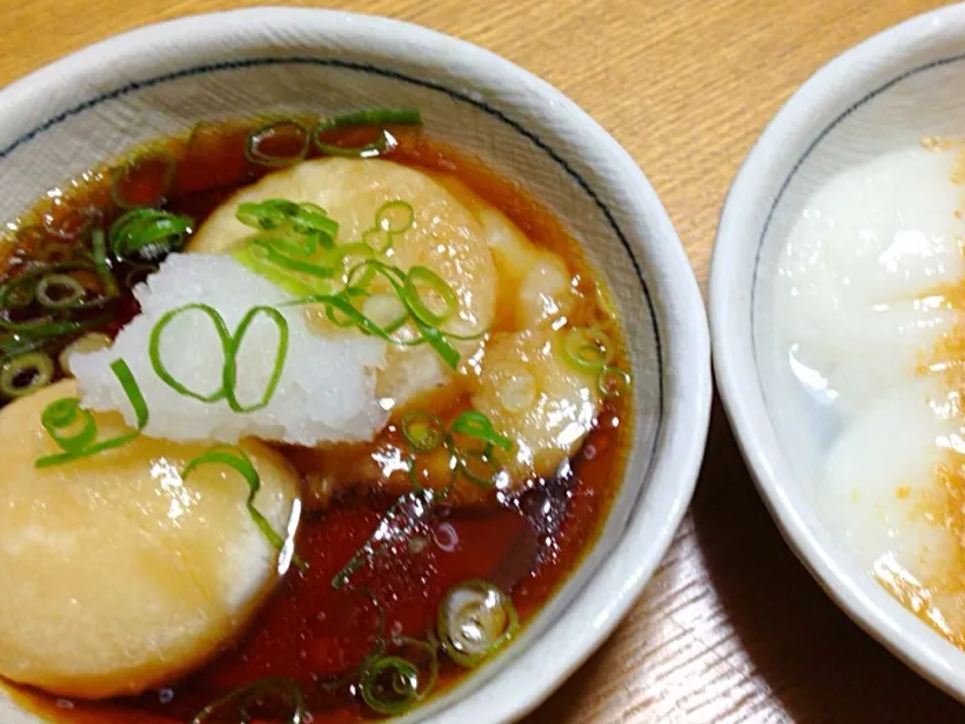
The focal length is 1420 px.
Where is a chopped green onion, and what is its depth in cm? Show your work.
Pixel: (226, 353)
Edge pixels: (148, 349), (284, 359)
Size in the image = √((284 - 148)² + (359 - 349)²) = 136 px
True size ≈ 2.0 cm
Distance = focal length × true size / size in the image = 1420 × 2.0 / 136 = 20.9 cm
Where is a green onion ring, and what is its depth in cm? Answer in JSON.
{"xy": [247, 719], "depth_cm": 21.5}
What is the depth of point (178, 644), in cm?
21.2
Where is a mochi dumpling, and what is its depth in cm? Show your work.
Pixel: (404, 248)
Edge pixels: (269, 174), (492, 317)
Size in the image = √((492 - 269)² + (317 - 174)²) = 265 px
True size ≈ 4.5 cm
Distance = focal length × true size / size in the image = 1420 × 4.5 / 265 = 24.1 cm
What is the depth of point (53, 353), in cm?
23.7
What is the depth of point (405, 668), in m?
0.220
